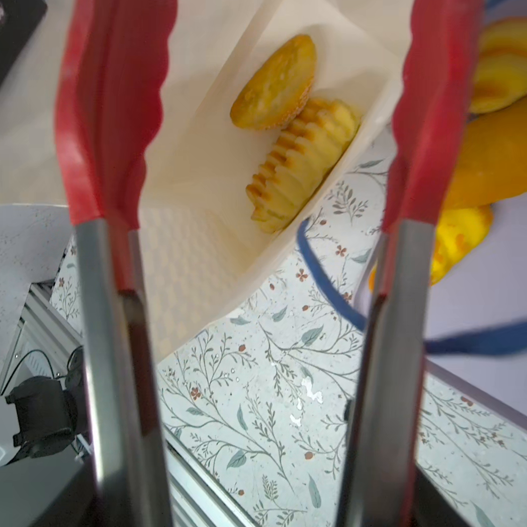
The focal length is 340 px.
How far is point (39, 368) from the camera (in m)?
0.653
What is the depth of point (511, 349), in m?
0.295
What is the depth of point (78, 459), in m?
0.557
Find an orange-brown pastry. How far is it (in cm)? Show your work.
Location: (272, 99)
Edges: (259, 69), (303, 107)
Size in the image = sqrt((303 - 259)^2 + (107 - 69)^2) = 58 px
True size: about 6.1 cm
Depth = focal length * true size / size in the image = 340 * 6.1 / 58 = 35.8 cm
